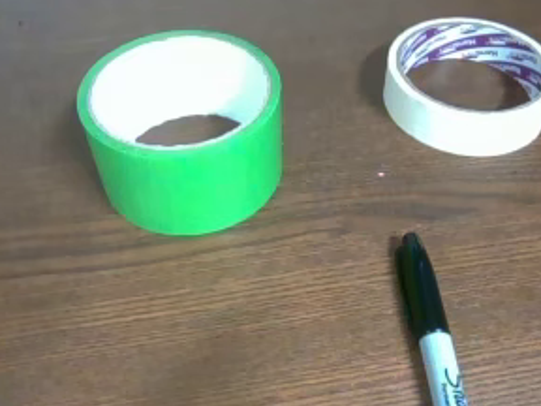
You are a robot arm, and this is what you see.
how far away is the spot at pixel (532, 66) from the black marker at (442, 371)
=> 19.1 cm
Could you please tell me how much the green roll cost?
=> Sorry, the photo can't show its price.
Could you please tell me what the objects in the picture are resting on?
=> They are resting on a brown wood-grain surface.
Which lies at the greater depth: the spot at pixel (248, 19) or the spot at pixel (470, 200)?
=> The spot at pixel (248, 19)
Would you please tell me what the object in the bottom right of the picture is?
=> A marker with a black cap.
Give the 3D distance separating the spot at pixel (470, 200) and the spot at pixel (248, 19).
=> 19.4 cm
